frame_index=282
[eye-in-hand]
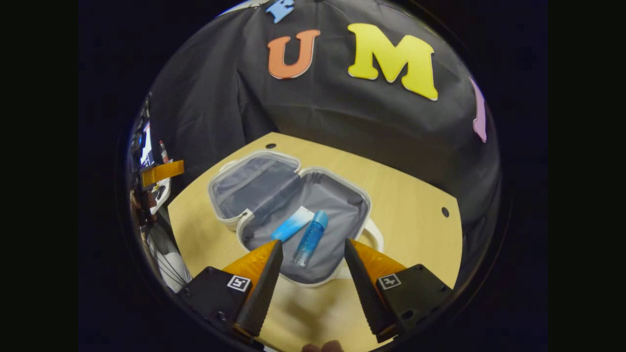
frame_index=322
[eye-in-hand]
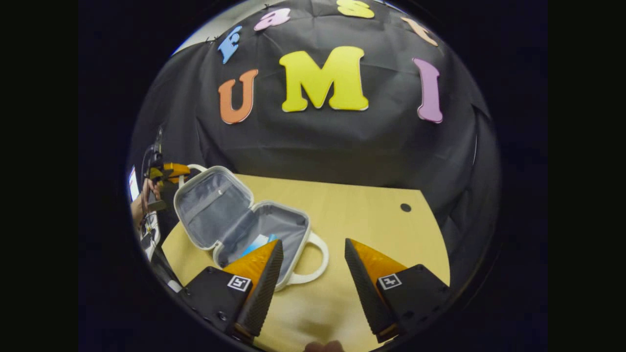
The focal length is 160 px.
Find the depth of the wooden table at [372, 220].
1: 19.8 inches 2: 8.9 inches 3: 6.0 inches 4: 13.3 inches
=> 1
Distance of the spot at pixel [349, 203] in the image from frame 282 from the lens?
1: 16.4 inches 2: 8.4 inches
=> 1
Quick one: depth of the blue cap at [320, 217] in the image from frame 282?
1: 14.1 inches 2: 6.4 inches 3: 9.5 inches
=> 1
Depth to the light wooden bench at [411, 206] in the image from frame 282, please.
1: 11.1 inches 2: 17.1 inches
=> 2
